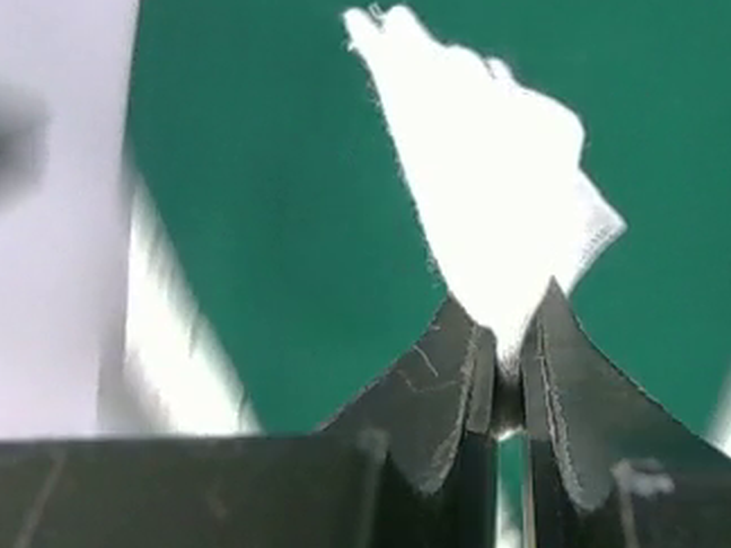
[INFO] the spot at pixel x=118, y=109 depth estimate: 0.806 meters
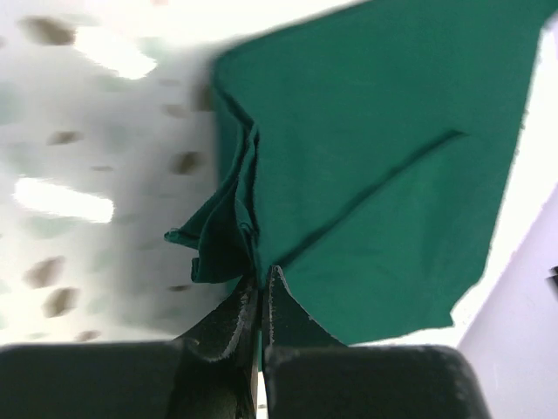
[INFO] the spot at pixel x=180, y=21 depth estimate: 0.175 meters
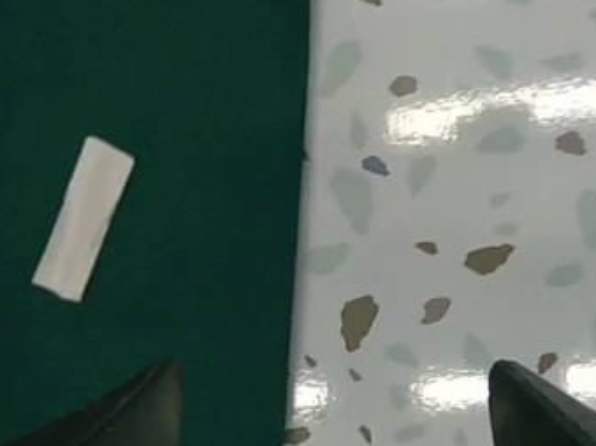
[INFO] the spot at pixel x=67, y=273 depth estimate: 0.311 meters
